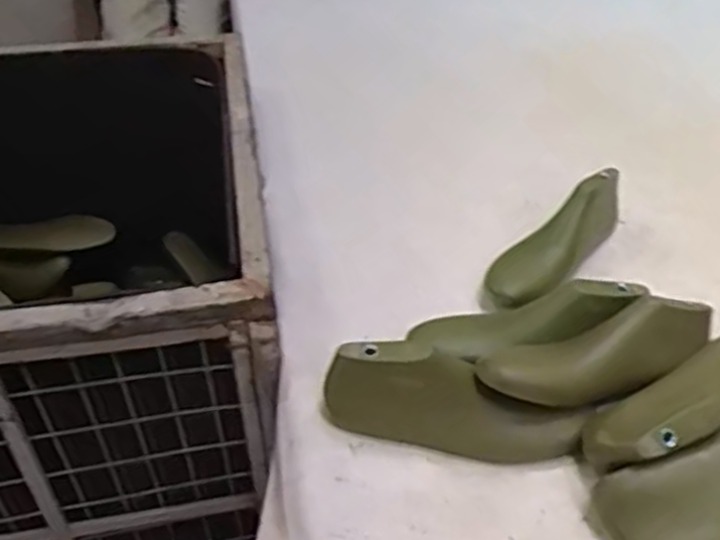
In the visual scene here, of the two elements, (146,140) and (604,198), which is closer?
(604,198)

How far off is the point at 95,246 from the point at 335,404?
29.03 inches

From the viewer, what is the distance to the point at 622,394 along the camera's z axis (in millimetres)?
768

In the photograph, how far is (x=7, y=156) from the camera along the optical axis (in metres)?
1.337

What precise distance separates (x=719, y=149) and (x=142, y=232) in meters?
0.989

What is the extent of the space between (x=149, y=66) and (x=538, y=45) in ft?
3.252

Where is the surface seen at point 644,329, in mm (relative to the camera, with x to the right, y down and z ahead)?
(293, 62, 768)

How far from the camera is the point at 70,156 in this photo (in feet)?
4.376

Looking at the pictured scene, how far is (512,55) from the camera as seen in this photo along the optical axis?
178.8 cm

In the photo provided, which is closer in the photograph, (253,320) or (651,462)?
(651,462)

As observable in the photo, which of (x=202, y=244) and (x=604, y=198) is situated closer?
(x=604, y=198)

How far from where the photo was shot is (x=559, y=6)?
5.779 feet

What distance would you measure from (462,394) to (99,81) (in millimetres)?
789

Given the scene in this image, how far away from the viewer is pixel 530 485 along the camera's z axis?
29.17 inches

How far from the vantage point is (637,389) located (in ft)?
2.524

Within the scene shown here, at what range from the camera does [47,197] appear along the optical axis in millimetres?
1440

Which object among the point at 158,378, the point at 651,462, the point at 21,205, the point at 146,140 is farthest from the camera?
the point at 21,205

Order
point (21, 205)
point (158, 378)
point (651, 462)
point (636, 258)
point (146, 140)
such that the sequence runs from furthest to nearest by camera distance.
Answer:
point (21, 205) > point (146, 140) > point (636, 258) > point (158, 378) > point (651, 462)

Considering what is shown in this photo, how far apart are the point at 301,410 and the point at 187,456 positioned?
235 mm

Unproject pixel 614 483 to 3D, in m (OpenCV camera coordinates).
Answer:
(0.232, 0.194, 0.680)

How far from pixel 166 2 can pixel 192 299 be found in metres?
1.365

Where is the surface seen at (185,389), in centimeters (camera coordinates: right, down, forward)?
(-19.7, 13.5, 87.5)

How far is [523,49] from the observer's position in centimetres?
180.3
